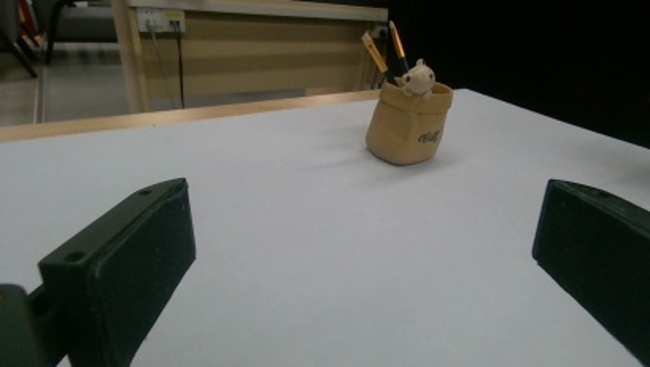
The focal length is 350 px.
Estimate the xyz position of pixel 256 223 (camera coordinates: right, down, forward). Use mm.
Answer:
(-51, 30, 260)

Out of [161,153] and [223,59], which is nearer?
[161,153]

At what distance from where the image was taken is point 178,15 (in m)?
1.381

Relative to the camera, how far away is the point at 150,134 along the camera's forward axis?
14.60 inches

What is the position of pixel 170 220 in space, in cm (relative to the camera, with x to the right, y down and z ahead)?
(-3.6, 0.9, 8.1)

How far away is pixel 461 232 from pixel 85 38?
3532mm

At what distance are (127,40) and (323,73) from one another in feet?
3.020

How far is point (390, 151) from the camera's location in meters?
0.362

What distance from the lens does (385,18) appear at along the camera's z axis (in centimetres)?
169.8

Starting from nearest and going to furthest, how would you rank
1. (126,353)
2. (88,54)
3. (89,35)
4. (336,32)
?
(126,353), (336,32), (89,35), (88,54)

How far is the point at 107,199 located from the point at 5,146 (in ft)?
0.453

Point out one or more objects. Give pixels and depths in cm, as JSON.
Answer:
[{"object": "holder", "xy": [407, 124], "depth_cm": 34.7}]

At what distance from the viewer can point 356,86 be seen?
2.014 m

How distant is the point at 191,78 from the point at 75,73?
5.989 feet

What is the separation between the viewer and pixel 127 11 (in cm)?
131.0

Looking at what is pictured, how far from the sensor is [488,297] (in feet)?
0.717

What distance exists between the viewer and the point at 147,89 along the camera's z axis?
1.455 metres

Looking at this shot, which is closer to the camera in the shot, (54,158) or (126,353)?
(126,353)
